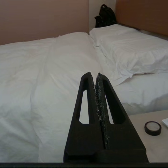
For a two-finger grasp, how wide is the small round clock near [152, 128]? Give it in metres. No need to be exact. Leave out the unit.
0.05
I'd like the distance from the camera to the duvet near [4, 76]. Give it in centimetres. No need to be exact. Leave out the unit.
90
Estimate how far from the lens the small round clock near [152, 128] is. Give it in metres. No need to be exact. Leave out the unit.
0.53
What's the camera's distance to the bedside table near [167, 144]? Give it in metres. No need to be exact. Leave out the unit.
0.48
